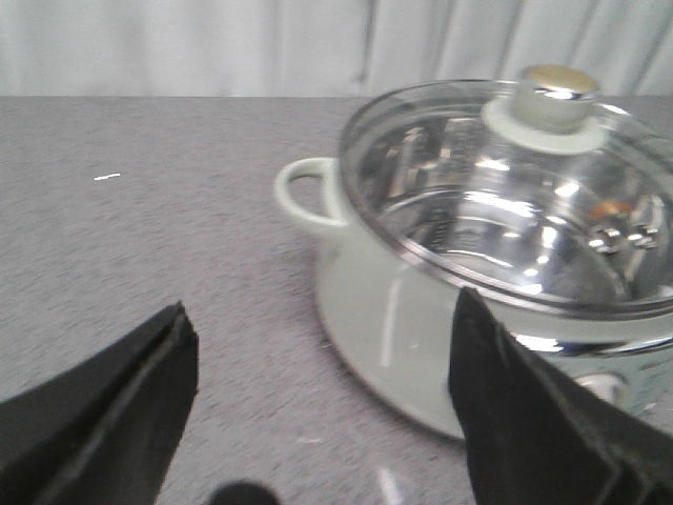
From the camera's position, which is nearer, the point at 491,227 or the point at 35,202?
the point at 491,227

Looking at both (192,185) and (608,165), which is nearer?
(608,165)

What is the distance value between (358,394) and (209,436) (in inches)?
3.85

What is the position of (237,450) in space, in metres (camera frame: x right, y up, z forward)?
(-0.060, -0.133, 0.311)

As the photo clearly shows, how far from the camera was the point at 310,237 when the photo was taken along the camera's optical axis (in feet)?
1.54

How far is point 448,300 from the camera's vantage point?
0.820ft

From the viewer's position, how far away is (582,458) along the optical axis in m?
0.07

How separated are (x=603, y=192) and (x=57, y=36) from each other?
58.5 cm

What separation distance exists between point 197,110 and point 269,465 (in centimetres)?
45.6

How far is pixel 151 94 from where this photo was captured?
657mm

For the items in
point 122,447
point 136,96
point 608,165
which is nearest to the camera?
point 122,447

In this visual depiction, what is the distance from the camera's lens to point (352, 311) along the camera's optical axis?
1.009ft

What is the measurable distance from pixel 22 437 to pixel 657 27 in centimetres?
85.9

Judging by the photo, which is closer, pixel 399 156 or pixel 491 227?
pixel 399 156

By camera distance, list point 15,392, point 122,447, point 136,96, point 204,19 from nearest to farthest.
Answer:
1. point 122,447
2. point 15,392
3. point 204,19
4. point 136,96

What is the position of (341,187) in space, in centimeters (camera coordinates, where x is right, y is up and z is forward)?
(0.2, 2.4, 30.0)

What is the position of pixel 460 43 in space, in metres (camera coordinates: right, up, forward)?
(0.160, 0.242, 0.677)

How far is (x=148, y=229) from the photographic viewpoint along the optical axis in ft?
1.51

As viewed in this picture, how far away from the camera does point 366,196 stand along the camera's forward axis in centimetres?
28.7

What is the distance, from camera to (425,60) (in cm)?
68.3

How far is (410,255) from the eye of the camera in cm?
25.6

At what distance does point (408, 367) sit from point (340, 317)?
0.06 metres

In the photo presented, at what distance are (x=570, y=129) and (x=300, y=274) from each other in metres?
0.23
